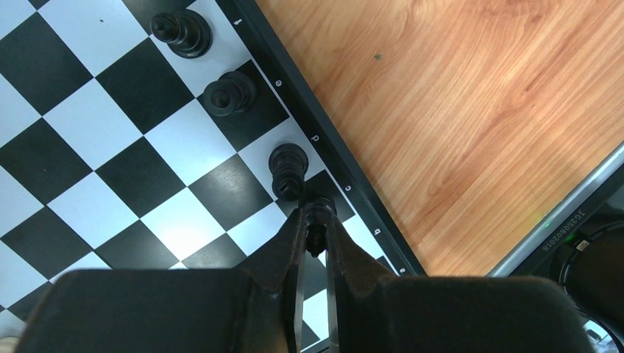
Determine whether point (162, 66) is located at a distance greater than 6.6 cm from the camera. (yes/no)
Yes
How far is point (573, 300) from me, looking through this camera?
It's roughly 19.7 cm from the lens.
Point (285, 179) — depth?
Depth: 12.4 cm.
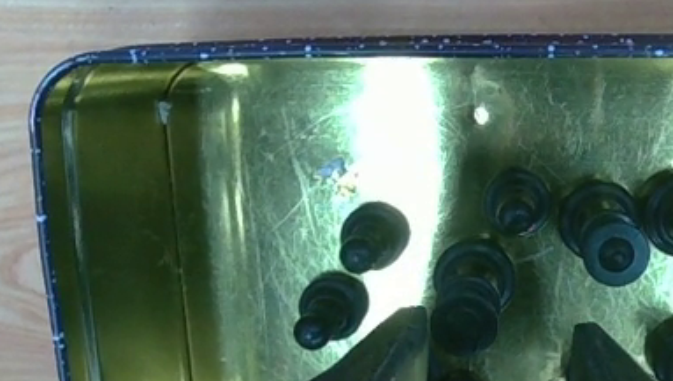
Determine whether point (65, 162) is located at a distance greater than 10 cm from the camera. (yes/no)
Yes
How far is point (389, 265) from me, looking through this camera?
It's roughly 18.3 cm from the lens.
Point (463, 50) — depth?
Depth: 12.4 cm.
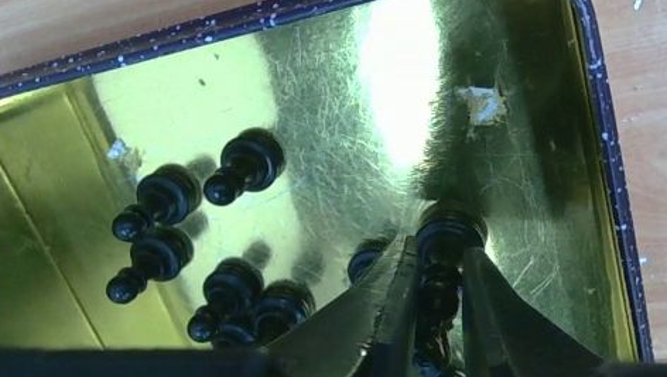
Determine whether point (228, 284) is located at a distance greater than 9.7 cm from the camera. (yes/no)
Yes
How far is point (549, 99) from me, looking through this camera?
It's roughly 14.2 cm from the lens.
Point (448, 220) — depth?
Depth: 16.0 cm.
